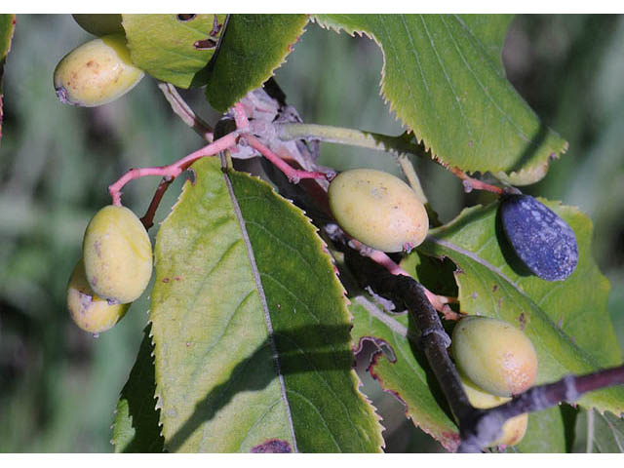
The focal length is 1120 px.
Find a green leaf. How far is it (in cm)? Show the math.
Pixel: (253, 326)
Edges: (200, 162), (291, 448)
Size in the image = √((291 − 200)² + (448 − 162)²) = 300 px
True size ≈ 3.4 cm
Distance from the camera = focal length × true size / size in the image = 1120 × 3.4 / 300 = 12.7 cm
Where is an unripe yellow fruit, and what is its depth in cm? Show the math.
Pixel: (378, 210)
Edges: (331, 182), (426, 236)
Size in the image = √((426 − 331)² + (236 − 182)²) = 109 px
True size ≈ 1.2 cm
Distance from the camera = focal length × true size / size in the image = 1120 × 1.2 / 109 = 12.3 cm
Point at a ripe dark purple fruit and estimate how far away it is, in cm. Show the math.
Pixel: (539, 237)
Edges: (506, 197), (569, 274)
Size in the image = √((569 − 506)² + (274 − 197)²) = 99 px
True size ≈ 1.3 cm
Distance from the camera = focal length × true size / size in the image = 1120 × 1.3 / 99 = 14.7 cm
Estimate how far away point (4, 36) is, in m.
0.116
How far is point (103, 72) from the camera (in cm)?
12.8
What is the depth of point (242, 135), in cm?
12.9
